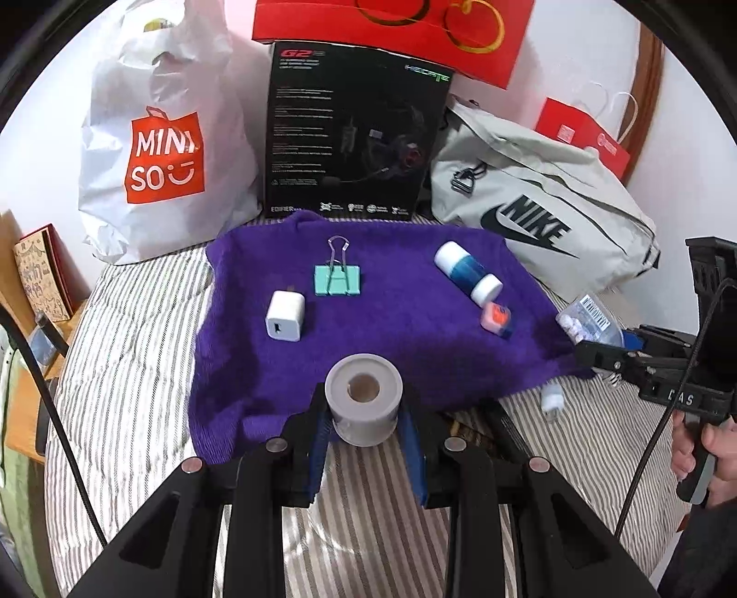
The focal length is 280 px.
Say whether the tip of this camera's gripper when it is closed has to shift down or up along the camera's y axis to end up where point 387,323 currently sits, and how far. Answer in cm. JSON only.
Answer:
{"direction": "up", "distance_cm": 3.1}

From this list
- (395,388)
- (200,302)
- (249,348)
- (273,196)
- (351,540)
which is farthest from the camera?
(273,196)

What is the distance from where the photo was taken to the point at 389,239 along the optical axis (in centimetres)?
31.1

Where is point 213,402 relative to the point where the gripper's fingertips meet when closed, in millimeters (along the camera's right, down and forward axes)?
(-87, 14, 13)

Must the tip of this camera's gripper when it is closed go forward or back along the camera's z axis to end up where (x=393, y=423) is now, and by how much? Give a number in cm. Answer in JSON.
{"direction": "back", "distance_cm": 2.1}

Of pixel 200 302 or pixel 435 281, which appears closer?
pixel 200 302

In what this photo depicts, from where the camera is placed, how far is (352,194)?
344mm

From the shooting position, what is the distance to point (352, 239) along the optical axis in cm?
30.0

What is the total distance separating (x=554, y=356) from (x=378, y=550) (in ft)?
0.81

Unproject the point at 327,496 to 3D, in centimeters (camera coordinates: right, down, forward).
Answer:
(-2.4, 11.4, 15.6)

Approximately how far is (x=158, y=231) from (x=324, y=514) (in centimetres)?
30.4

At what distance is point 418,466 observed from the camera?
0.07 meters

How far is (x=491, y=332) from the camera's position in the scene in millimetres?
267

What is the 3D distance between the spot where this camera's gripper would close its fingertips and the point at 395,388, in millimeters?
30

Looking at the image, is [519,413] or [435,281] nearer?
[519,413]

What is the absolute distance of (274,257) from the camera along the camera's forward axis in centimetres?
27.0

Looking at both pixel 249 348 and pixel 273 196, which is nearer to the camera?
pixel 249 348

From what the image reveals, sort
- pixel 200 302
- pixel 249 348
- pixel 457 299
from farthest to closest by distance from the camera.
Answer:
pixel 457 299, pixel 200 302, pixel 249 348

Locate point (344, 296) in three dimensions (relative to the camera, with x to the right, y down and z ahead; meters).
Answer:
(-0.019, -0.021, 0.264)

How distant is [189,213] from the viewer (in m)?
0.23

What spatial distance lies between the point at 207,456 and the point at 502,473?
13.6 cm

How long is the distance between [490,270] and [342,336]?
0.720 feet

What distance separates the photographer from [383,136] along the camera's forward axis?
11.34 inches

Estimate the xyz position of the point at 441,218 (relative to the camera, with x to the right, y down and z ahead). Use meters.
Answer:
(0.115, -0.151, 0.393)

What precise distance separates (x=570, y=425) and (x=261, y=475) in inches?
11.08

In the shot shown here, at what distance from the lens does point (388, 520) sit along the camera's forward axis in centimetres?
15.0

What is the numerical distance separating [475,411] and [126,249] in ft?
1.30
